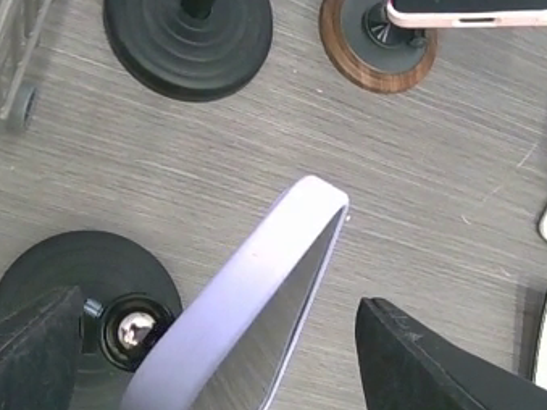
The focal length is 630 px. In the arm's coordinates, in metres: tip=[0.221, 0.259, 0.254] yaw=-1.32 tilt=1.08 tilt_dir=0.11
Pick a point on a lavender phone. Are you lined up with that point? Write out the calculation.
Lavender phone: at (234, 352)
Spot straight below the gripper: (216, 314)
Offset right in the picture ≈ -0.001 m
Offset up in the picture ≈ -0.009 m
Picture right, in the arm's axes = (cos(yaw), sin(yaw)) = (cos(-1.32), sin(-1.32)) = (0.248, -0.969)
Picture up, in the arm's axes = (-sin(yaw), cos(yaw)) = (0.969, 0.248)
Move = offset right · picture right + offset up · picture up = -0.001 · (0.248, -0.969) + (-0.009) · (0.969, 0.248) = (-0.009, -0.001) m
Target = tip + move = (0.221, 0.259) + (-0.009, -0.001) = (0.212, 0.258) m
Distance to move = √((-0.009)² + (-0.001)²) = 0.009 m
Lined up (within 0.02 m)? 0.009 < 0.02, so yes
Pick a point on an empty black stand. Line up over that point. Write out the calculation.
Empty black stand: at (189, 37)
Spot straight below the gripper: (216, 314)
Offset right in the picture ≈ 0.035 m (measured in the arm's xy plane; from this camera angle, the point appears left of the landing spot)
Offset up in the picture ≈ 0.187 m
Picture right, in the arm's axes = (cos(yaw), sin(yaw)) = (cos(-1.32), sin(-1.32)) = (0.248, -0.969)
Picture up, in the arm's axes = (-sin(yaw), cos(yaw)) = (0.969, 0.248)
Move = offset right · picture right + offset up · picture up = 0.035 · (0.248, -0.969) + 0.187 · (0.969, 0.248) = (0.190, 0.012) m
Target = tip + move = (0.221, 0.259) + (0.190, 0.012) = (0.411, 0.271) m
Distance to move = √(0.190² + 0.012²) = 0.190 m
Lined up to begin with (within 0.02 m)? 0.190 ≥ 0.02, so no
